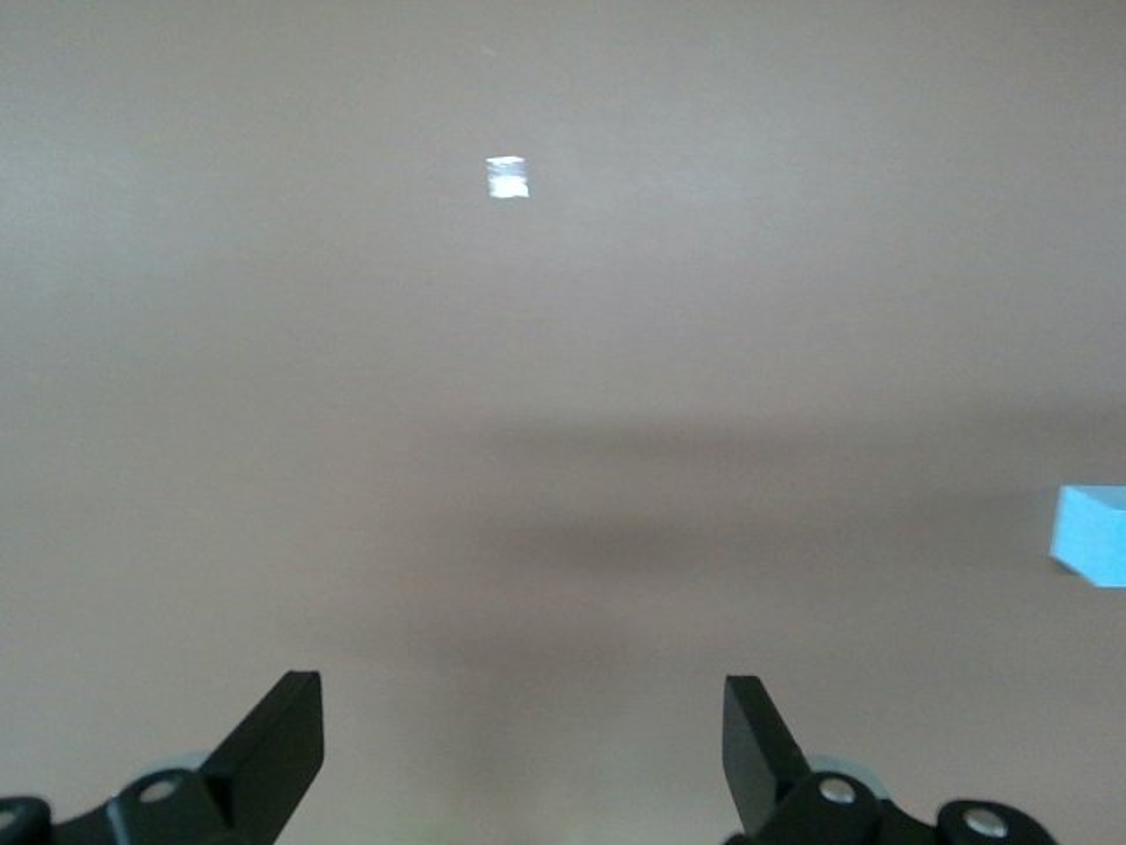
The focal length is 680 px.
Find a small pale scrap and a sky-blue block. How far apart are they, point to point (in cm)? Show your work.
Small pale scrap: pixel (505, 168), depth ≈ 52.4 cm
Sky-blue block: pixel (1088, 541), depth ≈ 51.0 cm
Gap in the image plane ≈ 52.5 cm
Depth gap = 52.4 − 51.0 = 1.4 cm
Total distance = √(gap in the image plane² + depth gap²) = √(52.5² + 1.4²) = 52.5 cm
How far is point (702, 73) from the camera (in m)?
0.493
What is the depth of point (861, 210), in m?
0.501
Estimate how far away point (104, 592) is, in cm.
65.8
